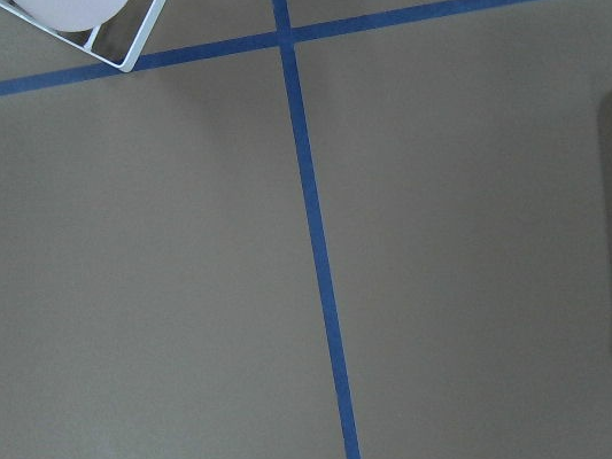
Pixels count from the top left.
In the real scene, the surface at (x=409, y=412) and the surface at (x=527, y=454) are separated by 9.0 cm, point to point.
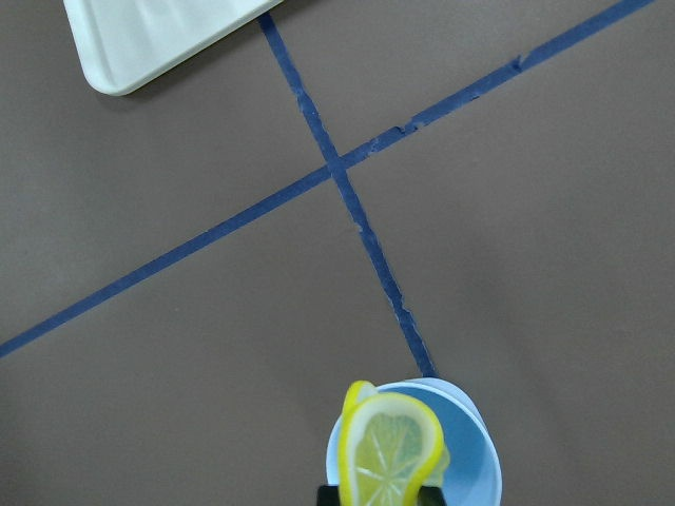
In the real scene, the surface at (x=655, y=175) and the surface at (x=283, y=490) are separated by 29.4 cm, point to point.
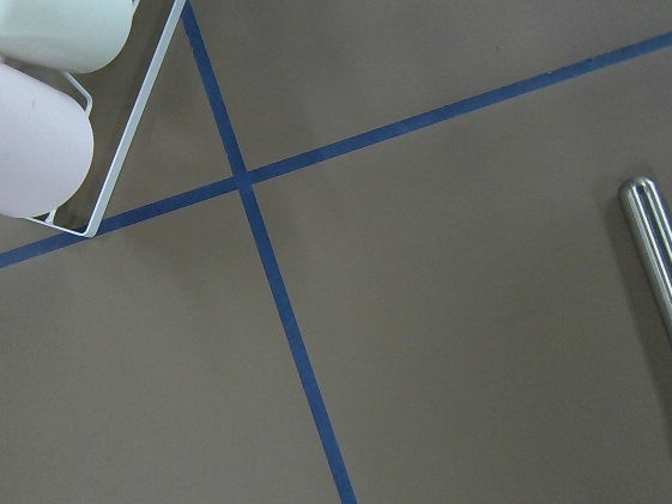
In the real scene, the surface at (x=443, y=41) and the surface at (x=181, y=468) are separated by 34.9 cm, point to point.
